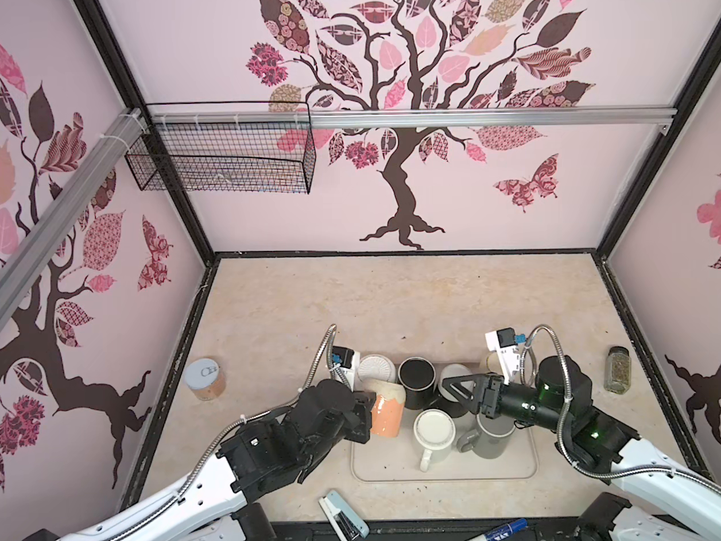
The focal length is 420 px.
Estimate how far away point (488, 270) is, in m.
1.200
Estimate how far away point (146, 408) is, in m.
0.965
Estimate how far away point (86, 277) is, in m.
0.778
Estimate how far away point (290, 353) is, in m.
1.023
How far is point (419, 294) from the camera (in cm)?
114.5
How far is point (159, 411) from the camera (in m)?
0.978
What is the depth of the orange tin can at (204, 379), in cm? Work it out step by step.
Endpoints: (204, 356), (204, 402)
True size ≈ 10.0 cm
Size in the image = 402 - 356 = 46 px
Depth = focal length * true size / size in the image = 420 * 10.0 / 46 = 91.3 cm
